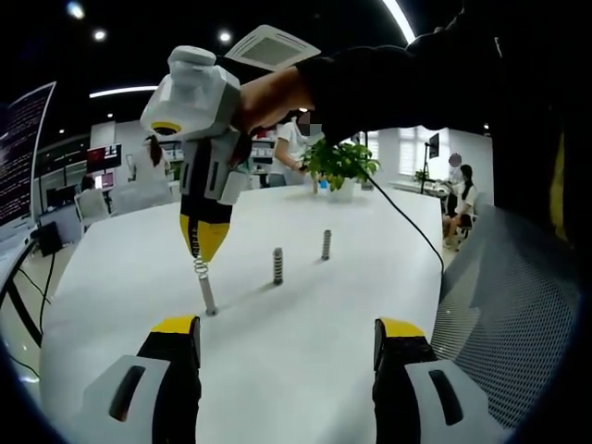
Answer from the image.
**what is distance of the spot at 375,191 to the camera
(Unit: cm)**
I'd say 146.5 centimeters.

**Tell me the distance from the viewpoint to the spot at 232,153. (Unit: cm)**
I'd estimate 15.0 centimeters.

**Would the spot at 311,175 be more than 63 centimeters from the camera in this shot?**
yes

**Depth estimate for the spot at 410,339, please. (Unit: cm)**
About 7.3 centimeters.

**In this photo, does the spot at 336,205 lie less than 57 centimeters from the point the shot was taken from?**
no

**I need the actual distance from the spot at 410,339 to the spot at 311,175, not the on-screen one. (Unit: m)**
Roughly 1.051 meters in a straight line.

